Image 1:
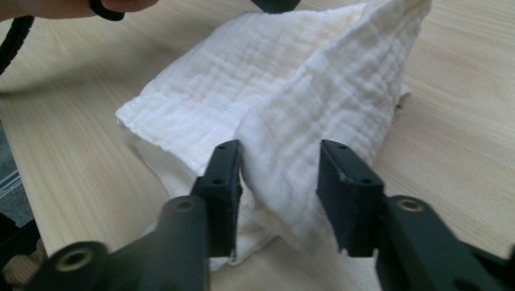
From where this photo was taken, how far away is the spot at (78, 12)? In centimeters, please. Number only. 19.9
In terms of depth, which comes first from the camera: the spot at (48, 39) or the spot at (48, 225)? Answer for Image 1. spot at (48, 225)
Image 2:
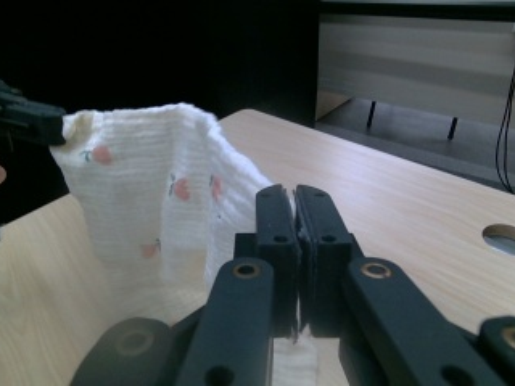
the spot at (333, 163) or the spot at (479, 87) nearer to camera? spot at (333, 163)
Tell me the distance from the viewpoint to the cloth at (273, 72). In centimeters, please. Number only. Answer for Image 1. 15.2
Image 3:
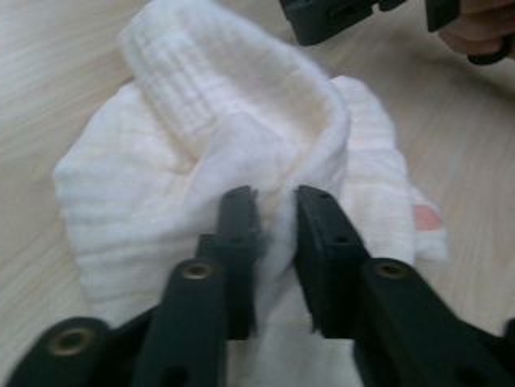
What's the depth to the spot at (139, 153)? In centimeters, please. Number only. 13.2
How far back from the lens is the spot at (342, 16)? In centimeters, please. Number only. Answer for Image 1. 13.5
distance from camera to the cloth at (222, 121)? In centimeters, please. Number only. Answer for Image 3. 13.2
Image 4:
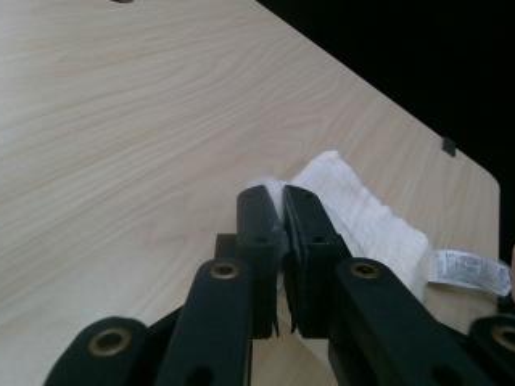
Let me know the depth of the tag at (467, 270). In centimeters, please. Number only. 30.8
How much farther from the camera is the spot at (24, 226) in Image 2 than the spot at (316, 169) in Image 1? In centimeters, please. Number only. 43.2
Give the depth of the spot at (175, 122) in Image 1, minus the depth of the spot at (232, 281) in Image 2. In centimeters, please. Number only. 8.4
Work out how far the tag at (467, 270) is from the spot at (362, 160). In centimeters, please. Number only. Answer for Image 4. 14.6
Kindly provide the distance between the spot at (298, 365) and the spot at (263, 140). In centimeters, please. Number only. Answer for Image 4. 19.6
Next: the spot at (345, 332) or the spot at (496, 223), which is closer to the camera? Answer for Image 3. spot at (345, 332)
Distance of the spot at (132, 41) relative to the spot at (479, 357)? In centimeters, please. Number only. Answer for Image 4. 37.6
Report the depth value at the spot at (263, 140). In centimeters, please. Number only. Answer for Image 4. 33.0
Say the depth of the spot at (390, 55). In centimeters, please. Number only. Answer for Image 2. 137.5
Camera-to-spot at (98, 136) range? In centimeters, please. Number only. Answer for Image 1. 19.7
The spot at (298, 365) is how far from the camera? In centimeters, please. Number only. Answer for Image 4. 20.8
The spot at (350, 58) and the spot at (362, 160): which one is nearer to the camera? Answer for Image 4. spot at (362, 160)
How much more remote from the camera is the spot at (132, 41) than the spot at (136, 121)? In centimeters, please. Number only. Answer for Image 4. 7.1
